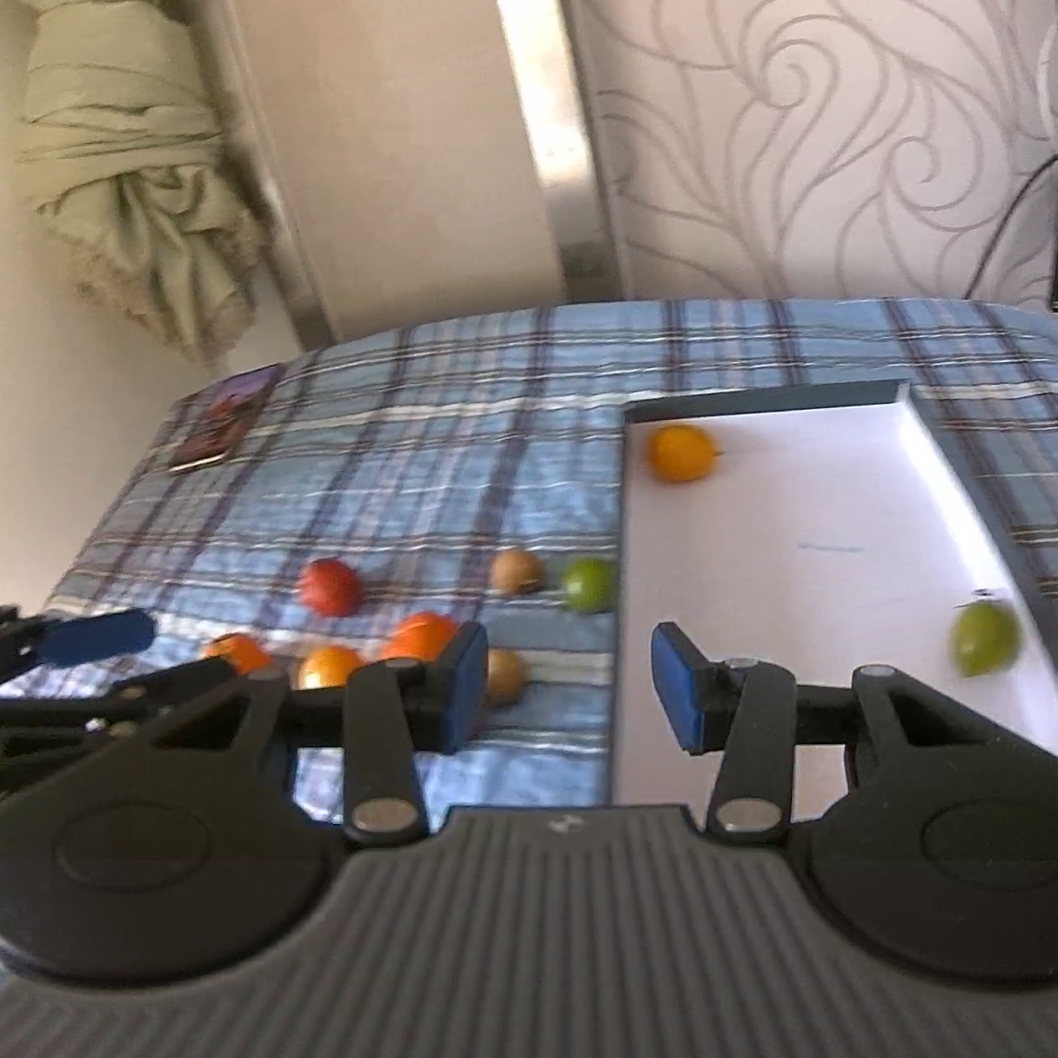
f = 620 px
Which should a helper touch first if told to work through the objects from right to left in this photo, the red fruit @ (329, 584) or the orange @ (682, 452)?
the orange
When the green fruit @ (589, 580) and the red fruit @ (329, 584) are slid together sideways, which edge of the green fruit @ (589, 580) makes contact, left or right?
left
